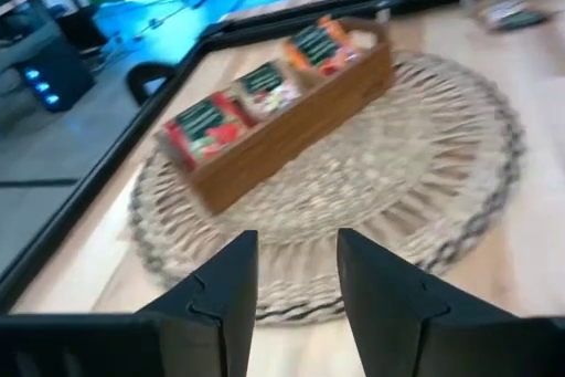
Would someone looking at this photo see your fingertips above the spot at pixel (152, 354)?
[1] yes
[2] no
1
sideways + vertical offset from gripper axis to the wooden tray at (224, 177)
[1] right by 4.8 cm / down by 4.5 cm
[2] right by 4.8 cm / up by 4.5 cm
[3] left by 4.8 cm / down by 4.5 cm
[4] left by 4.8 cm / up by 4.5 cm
3
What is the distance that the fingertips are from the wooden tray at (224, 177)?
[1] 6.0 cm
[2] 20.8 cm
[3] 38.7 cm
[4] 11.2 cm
2
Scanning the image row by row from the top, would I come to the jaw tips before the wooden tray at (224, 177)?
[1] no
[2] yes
1
